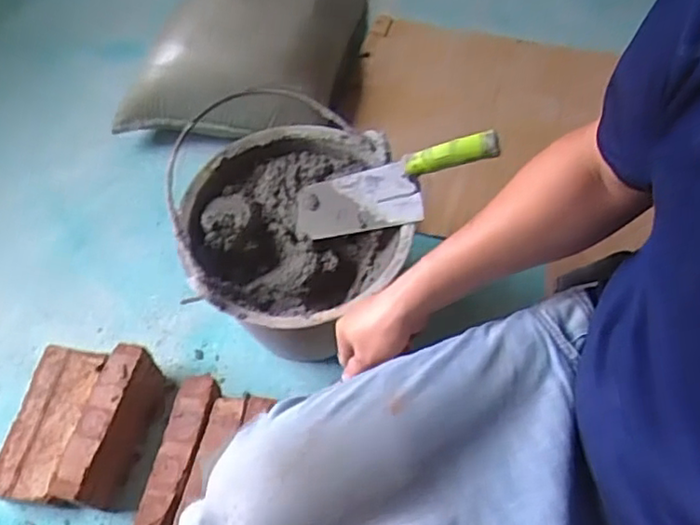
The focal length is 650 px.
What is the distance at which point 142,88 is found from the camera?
3.827ft

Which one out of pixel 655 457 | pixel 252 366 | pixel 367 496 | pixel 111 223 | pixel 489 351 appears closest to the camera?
pixel 655 457

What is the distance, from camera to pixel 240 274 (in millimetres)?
902

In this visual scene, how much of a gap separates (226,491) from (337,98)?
0.931 meters

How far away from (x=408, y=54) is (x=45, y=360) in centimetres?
97.0

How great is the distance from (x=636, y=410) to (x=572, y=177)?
0.212 m

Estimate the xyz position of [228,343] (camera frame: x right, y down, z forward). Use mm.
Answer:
(-196, 131, 1043)

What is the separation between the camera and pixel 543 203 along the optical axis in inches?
22.05

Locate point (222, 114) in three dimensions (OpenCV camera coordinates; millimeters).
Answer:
(-227, -264, 1157)

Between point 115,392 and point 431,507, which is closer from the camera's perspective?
point 431,507

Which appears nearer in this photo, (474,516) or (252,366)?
(474,516)

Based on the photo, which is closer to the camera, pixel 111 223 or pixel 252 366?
pixel 252 366

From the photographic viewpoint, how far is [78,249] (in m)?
1.163

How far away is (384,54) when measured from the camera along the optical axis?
54.30 inches

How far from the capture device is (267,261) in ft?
3.005

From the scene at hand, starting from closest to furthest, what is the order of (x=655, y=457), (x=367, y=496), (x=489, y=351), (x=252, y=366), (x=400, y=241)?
(x=655, y=457), (x=367, y=496), (x=489, y=351), (x=400, y=241), (x=252, y=366)

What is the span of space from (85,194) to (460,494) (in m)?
0.966

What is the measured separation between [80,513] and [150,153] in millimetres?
652

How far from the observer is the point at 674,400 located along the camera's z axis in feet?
1.255

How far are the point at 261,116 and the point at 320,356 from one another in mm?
460

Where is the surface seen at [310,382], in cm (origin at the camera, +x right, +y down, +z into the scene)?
(-6.2, 18.7, 101.2)

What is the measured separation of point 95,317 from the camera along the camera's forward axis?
1092mm

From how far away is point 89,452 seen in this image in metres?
0.863
